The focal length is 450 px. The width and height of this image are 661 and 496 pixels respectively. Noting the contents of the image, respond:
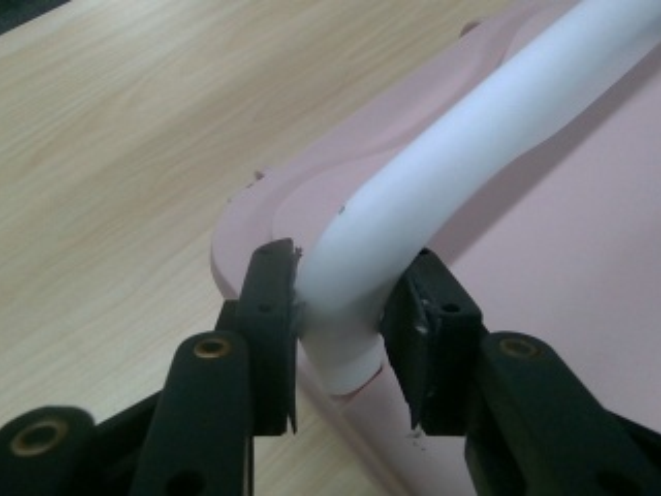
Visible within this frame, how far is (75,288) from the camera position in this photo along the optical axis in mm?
287

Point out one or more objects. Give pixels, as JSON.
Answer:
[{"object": "lid", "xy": [581, 249]}]

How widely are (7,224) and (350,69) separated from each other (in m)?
0.283

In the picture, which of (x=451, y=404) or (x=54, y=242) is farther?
(x=54, y=242)

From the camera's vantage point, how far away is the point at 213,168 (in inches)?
12.89

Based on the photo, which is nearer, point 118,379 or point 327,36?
point 118,379

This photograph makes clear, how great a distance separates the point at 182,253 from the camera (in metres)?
0.306

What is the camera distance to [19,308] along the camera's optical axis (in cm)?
27.8

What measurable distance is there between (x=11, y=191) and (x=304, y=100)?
0.225m

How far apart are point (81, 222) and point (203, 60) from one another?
0.159m

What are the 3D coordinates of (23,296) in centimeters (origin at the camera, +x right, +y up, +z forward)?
(-20.3, -3.2, 28.0)

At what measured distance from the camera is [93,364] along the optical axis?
0.276 metres

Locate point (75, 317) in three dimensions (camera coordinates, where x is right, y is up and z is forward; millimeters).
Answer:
(-168, -46, 282)

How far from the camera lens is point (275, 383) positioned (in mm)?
75

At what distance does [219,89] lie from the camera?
1.136 ft

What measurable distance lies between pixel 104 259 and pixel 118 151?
0.082 meters

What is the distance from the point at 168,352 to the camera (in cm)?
28.5

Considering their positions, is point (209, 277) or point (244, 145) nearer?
point (209, 277)
